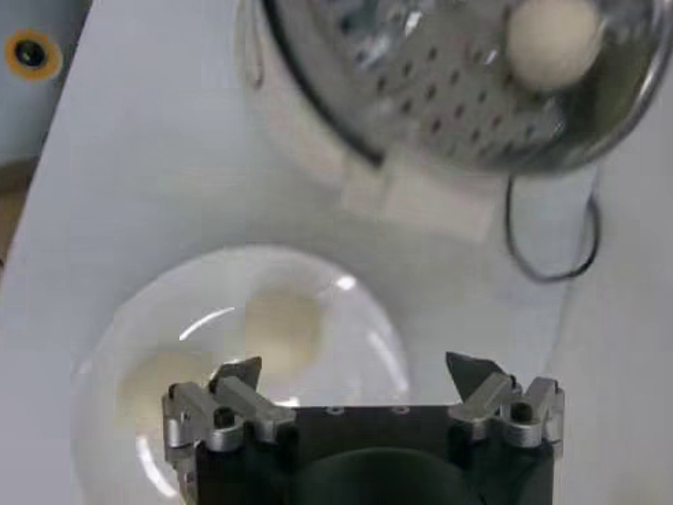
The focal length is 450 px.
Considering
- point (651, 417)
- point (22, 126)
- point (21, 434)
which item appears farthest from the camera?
point (22, 126)

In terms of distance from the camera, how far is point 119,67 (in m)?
0.392

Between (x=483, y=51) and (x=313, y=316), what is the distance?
0.904 feet

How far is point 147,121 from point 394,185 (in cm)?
25.0

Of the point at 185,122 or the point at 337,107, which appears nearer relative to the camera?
the point at 337,107

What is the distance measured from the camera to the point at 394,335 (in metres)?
0.466

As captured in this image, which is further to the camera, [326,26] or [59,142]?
[59,142]

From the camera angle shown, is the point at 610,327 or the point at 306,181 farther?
the point at 610,327

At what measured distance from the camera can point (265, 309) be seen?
43.3 cm

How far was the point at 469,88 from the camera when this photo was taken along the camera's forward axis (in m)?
0.343

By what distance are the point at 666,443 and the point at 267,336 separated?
0.411 metres

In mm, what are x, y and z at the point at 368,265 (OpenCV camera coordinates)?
(33, 14, 480)

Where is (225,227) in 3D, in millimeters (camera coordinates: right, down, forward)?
(-105, -24, 427)

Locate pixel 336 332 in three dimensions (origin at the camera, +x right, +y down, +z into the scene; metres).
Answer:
(0.000, 0.082, 0.459)

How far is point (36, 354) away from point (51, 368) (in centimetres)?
1.7

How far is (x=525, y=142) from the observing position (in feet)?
1.164

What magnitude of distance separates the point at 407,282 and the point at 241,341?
18.9cm

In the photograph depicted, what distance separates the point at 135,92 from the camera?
0.397 m

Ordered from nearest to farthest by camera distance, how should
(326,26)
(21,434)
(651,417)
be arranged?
(326,26) → (21,434) → (651,417)

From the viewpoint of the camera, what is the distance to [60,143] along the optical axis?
0.377 metres

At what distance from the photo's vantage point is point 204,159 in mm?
419

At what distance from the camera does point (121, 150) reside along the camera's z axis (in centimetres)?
39.4

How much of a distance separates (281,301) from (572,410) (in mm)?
386
